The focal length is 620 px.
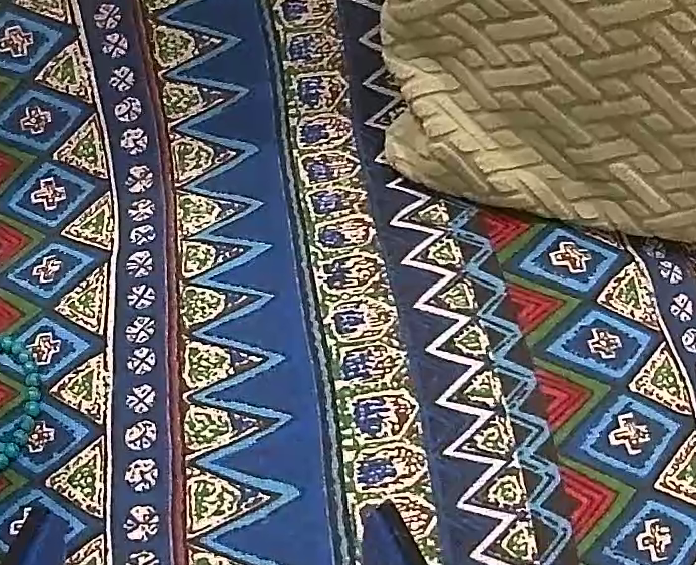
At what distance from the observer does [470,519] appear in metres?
0.184

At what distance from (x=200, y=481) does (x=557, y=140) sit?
179 mm

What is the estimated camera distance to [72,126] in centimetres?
24.6

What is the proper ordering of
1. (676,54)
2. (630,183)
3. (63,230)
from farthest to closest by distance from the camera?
(63,230) → (630,183) → (676,54)

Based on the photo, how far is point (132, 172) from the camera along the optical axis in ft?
0.843

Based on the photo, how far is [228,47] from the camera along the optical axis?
0.810 feet

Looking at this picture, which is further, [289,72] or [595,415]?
[289,72]

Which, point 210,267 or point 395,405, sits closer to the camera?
point 395,405

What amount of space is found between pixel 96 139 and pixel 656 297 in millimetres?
243

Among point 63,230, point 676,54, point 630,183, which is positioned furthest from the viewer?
point 63,230

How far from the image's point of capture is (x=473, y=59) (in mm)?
221

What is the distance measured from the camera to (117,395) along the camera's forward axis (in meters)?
0.210

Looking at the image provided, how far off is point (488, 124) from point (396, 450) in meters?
0.128

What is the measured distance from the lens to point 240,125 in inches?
10.27

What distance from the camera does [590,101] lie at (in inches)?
8.04

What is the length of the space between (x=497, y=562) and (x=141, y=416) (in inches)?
5.18

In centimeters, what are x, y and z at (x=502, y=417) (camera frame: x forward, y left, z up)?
(20.3, -5.4, -4.4)

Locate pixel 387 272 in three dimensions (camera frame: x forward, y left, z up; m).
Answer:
(0.235, -0.015, 0.004)

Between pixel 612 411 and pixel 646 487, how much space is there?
2.9cm

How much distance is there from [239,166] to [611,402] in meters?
0.177

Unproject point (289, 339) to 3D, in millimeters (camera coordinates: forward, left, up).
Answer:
(221, 21, -20)

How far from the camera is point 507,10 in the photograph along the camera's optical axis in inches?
7.81
